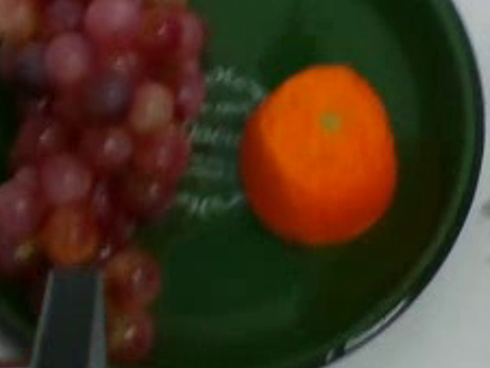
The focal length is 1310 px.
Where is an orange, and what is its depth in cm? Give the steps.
Position in the image: (319, 166)
Edges: (296, 75), (338, 242)
Size in the image = √((338 − 296)² + (242 − 75)²) = 172 px
Actual size ≈ 6.4 cm
Distance = focal length × actual size ÷ size in the image = 1310 × 6.4 ÷ 172 = 48.7 cm
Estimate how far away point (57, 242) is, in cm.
47.1
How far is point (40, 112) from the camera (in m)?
0.492
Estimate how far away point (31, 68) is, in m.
0.492
